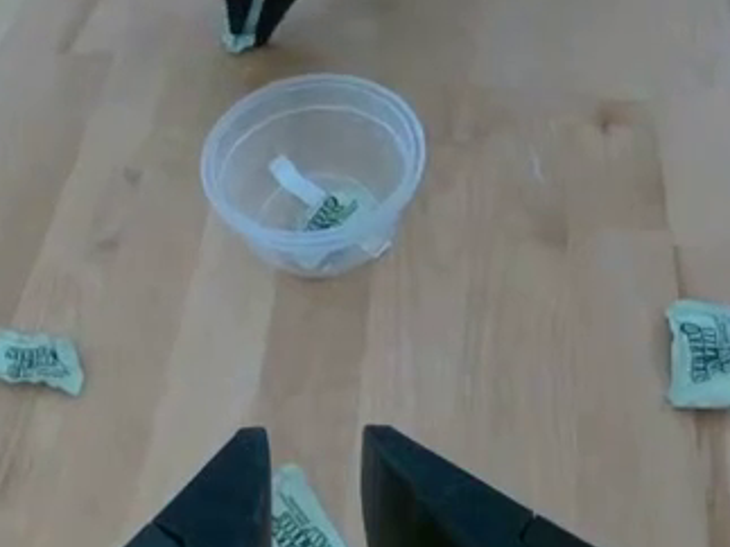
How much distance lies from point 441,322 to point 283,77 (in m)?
0.20

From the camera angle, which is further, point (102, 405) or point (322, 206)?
point (322, 206)

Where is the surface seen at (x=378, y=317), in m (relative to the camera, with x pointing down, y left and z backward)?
(0.022, -0.005, -0.360)

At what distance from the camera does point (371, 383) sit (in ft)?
1.11

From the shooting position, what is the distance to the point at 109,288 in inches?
14.83

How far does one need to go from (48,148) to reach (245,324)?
0.627 feet

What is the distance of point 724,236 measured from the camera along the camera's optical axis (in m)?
0.38

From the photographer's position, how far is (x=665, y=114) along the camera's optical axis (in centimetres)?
42.6

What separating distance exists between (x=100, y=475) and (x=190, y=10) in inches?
13.24

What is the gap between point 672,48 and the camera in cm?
45.5

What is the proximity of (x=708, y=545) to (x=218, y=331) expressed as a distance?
0.23 meters

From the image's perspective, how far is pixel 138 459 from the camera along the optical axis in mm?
321

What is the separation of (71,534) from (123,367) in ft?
0.28

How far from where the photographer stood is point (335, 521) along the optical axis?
0.997 ft

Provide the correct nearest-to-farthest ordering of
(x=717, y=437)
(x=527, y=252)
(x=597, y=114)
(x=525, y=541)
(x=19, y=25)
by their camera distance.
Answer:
(x=525, y=541), (x=717, y=437), (x=527, y=252), (x=597, y=114), (x=19, y=25)

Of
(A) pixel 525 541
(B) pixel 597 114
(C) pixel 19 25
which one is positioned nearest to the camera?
(A) pixel 525 541

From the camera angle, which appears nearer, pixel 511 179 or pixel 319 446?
pixel 319 446

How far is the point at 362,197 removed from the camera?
39.7 cm

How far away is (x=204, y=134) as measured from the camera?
438 mm

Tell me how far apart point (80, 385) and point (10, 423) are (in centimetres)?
3.9

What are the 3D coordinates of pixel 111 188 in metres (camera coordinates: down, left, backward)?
(-0.050, 0.149, -0.417)

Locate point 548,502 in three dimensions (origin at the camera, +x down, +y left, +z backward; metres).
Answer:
(0.093, -0.073, -0.306)
